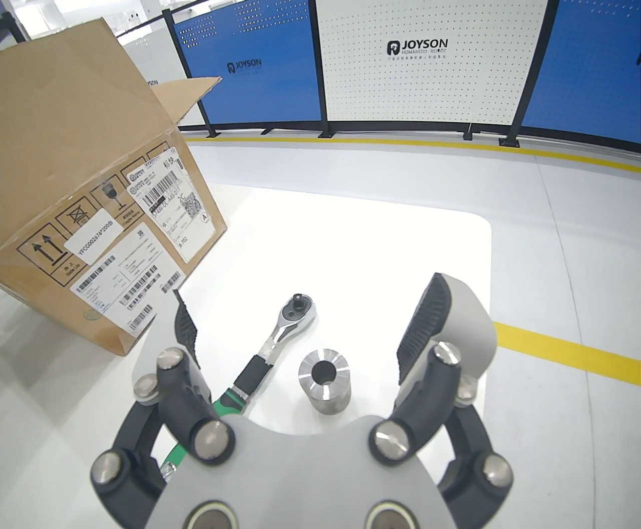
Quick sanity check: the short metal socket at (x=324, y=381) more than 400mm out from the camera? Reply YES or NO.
NO

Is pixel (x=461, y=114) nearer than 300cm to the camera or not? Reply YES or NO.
YES

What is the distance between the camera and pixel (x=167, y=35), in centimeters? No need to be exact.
211cm

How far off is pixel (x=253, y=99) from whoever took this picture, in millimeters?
2322mm

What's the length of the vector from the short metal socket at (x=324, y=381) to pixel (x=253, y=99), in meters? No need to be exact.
2.80m

